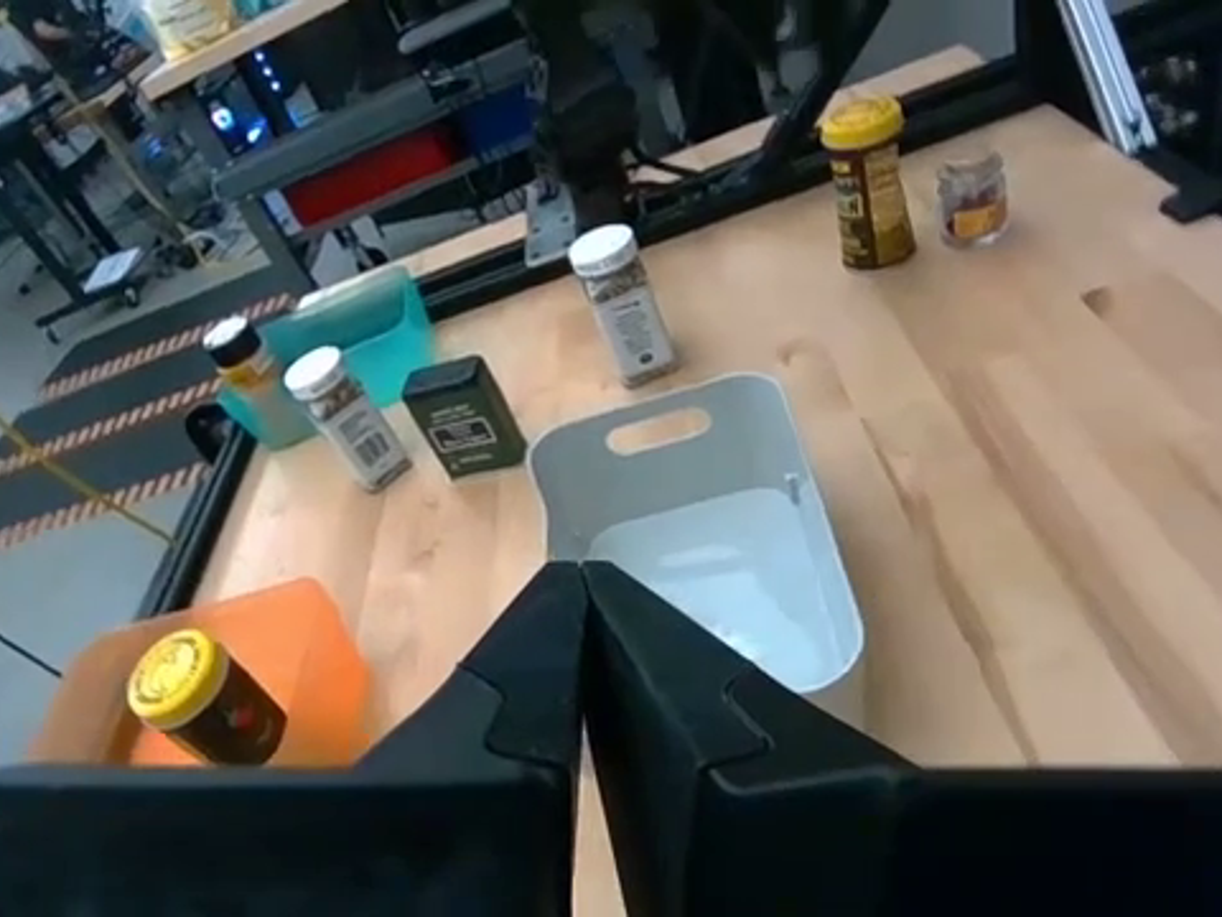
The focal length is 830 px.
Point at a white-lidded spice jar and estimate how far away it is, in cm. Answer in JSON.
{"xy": [324, 385], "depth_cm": 57.7}
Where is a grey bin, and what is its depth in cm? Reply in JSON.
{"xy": [698, 510], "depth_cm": 48.5}
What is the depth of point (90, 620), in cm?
220.9
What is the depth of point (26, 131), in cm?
358.8
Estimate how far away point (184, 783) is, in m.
0.04
